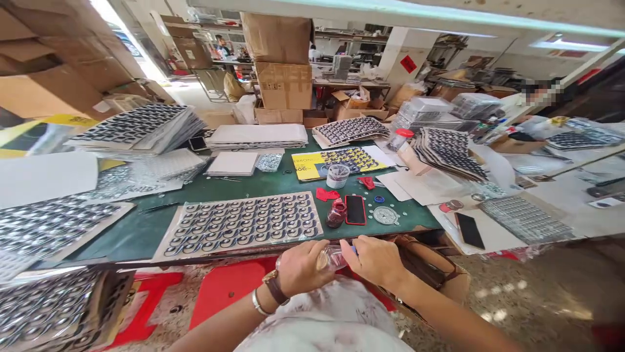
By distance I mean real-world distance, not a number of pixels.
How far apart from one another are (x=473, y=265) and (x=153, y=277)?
2.318m

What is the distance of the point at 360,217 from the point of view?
630mm

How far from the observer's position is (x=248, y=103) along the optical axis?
6.992ft

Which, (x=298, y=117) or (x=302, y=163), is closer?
(x=302, y=163)

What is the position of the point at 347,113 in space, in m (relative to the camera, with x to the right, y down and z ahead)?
(0.423, -1.179, 2.232)

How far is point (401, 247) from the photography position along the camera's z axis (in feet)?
2.283

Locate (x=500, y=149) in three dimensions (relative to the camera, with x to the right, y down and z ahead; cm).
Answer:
(138.9, -24.6, 115.8)

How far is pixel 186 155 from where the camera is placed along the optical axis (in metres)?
0.782

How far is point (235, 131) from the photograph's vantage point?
96.6 cm

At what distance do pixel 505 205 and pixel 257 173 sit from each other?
121.4cm

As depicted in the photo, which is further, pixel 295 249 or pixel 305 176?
pixel 305 176

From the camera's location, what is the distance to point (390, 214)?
2.132ft

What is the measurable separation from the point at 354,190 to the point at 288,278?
550mm

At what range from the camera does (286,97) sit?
181.3 centimetres

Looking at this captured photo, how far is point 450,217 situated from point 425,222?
13.1cm

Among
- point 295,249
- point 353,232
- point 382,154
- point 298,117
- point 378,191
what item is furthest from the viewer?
point 298,117

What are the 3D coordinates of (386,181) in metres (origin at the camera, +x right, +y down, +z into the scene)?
(0.347, 0.050, 0.782)

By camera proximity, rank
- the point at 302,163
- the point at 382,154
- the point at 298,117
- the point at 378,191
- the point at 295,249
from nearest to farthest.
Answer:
the point at 295,249
the point at 378,191
the point at 302,163
the point at 382,154
the point at 298,117

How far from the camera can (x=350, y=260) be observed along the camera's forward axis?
0.268m

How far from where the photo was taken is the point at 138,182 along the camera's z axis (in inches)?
28.13

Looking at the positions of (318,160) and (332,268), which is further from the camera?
(318,160)

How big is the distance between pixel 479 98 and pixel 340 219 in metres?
1.447

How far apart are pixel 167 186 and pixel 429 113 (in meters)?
1.588
